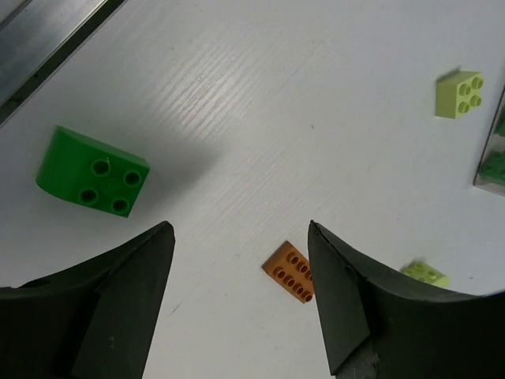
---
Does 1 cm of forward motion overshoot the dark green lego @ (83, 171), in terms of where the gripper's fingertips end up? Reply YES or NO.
NO
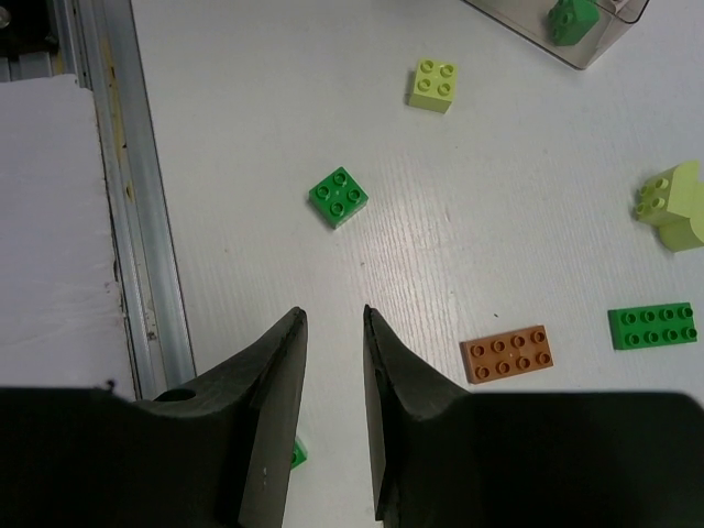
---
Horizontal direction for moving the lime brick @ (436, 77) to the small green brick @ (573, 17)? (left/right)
right
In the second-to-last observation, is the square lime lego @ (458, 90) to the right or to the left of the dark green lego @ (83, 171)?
right
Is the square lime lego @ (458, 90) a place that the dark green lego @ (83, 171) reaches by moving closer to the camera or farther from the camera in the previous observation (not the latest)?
farther
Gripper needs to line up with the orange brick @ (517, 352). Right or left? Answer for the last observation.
right
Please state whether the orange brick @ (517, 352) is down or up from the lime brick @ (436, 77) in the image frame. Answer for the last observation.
down
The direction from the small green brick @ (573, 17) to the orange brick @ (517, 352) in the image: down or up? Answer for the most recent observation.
down
